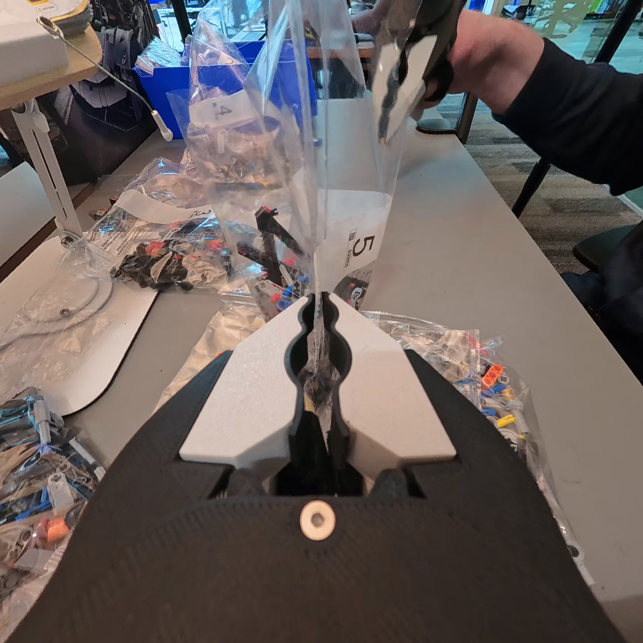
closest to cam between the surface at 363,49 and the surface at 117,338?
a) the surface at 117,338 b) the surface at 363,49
a) the surface at 117,338
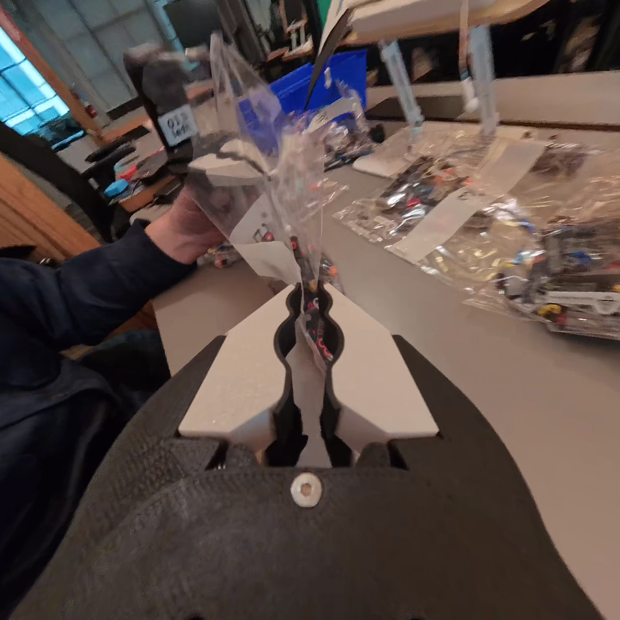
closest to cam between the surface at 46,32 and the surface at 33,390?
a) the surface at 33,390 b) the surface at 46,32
a) the surface at 33,390
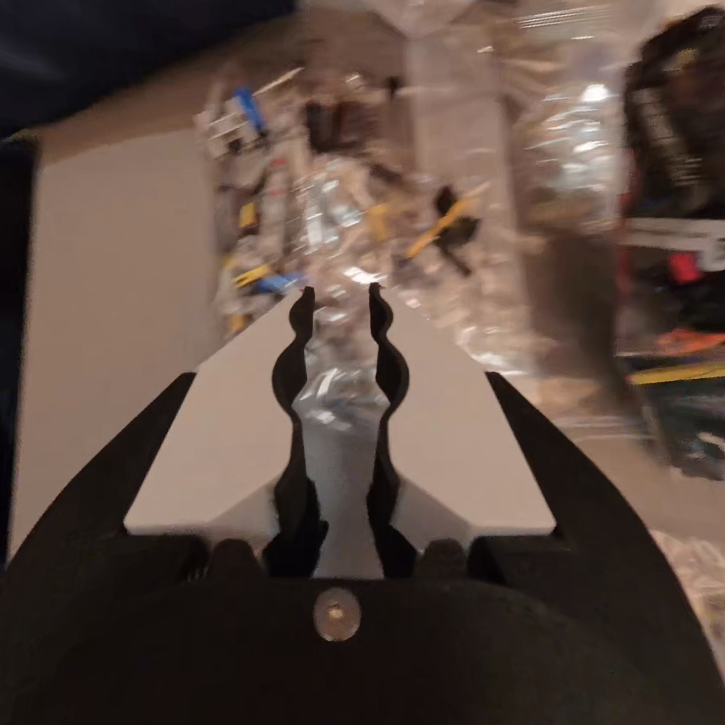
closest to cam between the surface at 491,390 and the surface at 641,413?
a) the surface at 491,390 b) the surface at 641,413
a) the surface at 491,390
